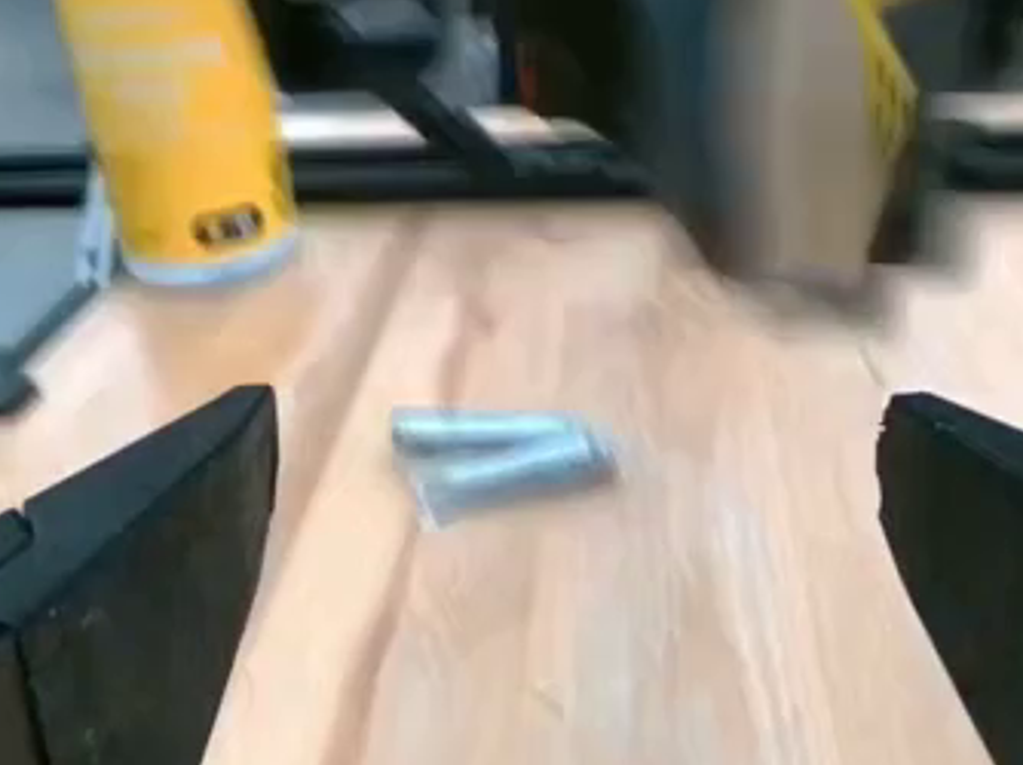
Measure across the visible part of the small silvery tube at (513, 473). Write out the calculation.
Actual span ≈ 8.0 cm
Opposite edges: (417, 499), (606, 448)
Span in the image = √((606 - 417)² + (499 - 448)²) = 196 px
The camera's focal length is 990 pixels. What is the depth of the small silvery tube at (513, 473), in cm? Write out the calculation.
Depth = focal length × actual span / span in the image = 990 × 8.0 / 196 = 40.4 cm
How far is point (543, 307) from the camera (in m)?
0.528
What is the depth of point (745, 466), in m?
0.398
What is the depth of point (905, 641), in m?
0.316
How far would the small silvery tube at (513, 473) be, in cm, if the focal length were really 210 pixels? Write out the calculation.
Depth = focal length × actual span / span in the image = 210 × 8.0 / 196 = 8.6 cm
